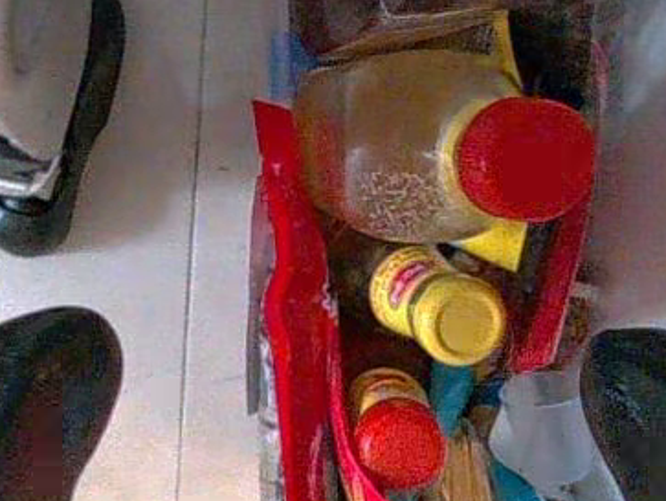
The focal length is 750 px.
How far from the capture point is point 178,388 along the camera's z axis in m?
0.640

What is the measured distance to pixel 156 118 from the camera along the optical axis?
58.4cm

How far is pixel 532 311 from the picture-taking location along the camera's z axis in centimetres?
32.3

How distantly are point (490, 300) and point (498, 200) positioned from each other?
2.55 inches

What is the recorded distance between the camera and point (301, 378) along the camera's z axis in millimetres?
289

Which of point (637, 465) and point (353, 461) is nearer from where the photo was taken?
point (637, 465)

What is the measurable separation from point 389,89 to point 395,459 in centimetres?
13.2

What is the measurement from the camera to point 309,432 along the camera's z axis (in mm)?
287

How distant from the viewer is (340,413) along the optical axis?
0.284m

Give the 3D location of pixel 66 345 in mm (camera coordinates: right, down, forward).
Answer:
(-30, 11, 82)

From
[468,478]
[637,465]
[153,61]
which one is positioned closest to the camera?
[637,465]

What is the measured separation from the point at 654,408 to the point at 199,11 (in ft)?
1.789

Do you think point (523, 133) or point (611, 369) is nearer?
point (611, 369)

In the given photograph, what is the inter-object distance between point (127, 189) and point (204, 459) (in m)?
0.255

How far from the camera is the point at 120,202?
1.938 ft

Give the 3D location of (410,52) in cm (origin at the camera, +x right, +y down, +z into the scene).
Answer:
(2.7, -7.0, 27.2)

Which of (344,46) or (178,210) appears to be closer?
(344,46)

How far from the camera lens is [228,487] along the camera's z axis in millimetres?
679

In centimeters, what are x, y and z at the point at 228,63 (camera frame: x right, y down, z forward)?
(-8.3, -14.7, 58.8)

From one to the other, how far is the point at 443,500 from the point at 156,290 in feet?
1.182

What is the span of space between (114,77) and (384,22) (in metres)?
0.361

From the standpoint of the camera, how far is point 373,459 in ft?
0.888

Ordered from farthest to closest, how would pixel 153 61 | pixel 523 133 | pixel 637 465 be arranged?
pixel 153 61 > pixel 523 133 > pixel 637 465
